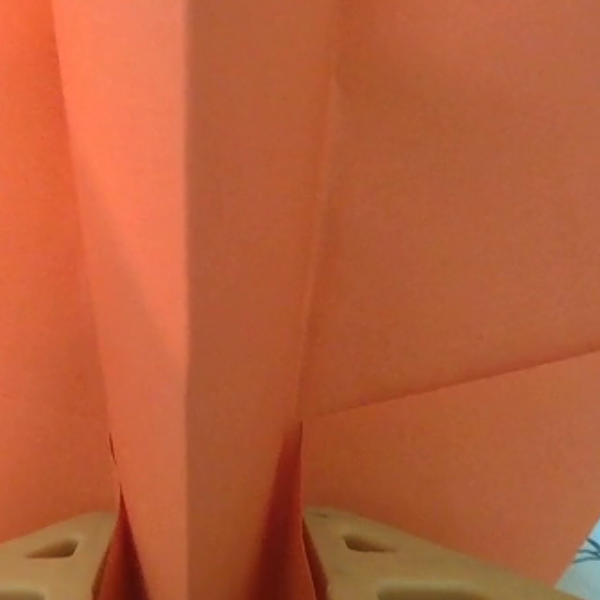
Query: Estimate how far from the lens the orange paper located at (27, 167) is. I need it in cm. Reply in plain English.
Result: It's 8.3 cm away.
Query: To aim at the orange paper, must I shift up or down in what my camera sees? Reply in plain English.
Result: The answer is up.
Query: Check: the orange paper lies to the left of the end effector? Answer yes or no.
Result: yes
